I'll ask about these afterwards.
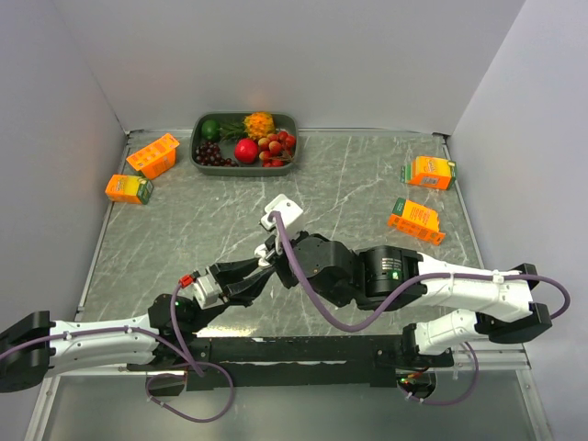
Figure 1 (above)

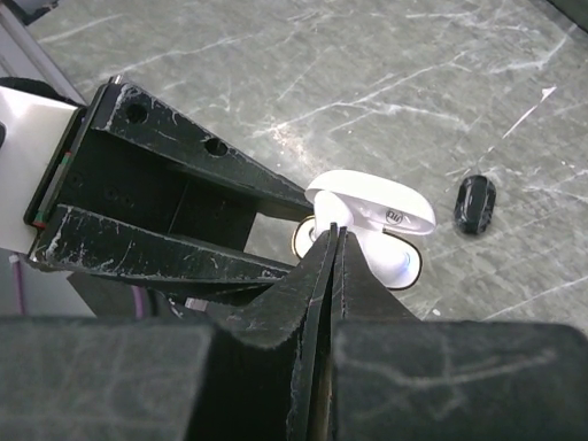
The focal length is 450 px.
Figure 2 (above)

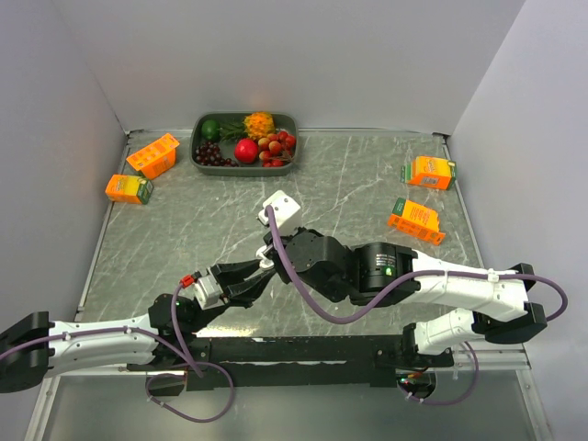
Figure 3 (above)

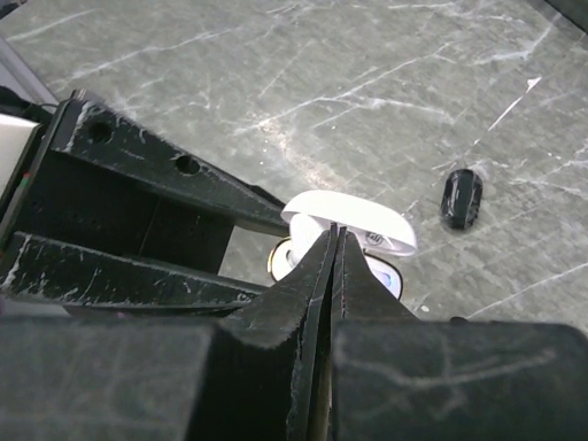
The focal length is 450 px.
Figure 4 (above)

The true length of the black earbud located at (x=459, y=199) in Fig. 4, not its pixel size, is 6.5 centimetres.
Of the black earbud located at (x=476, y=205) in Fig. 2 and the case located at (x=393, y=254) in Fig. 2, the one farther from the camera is the black earbud.
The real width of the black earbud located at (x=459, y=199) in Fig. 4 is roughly 3.8 centimetres.
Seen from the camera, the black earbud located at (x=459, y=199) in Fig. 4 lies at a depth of 47.1 centimetres.
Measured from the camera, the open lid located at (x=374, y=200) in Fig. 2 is 17.2 centimetres away.
